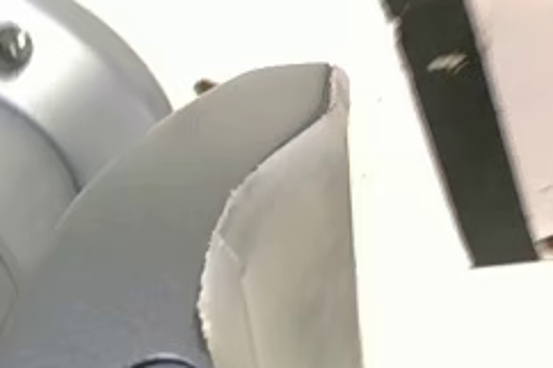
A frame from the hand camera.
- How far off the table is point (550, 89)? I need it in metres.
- Its height is 0.000 metres.
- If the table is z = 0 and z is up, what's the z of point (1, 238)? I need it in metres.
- It's 0.053 metres up.
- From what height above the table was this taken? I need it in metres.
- The camera is at 0.189 metres.
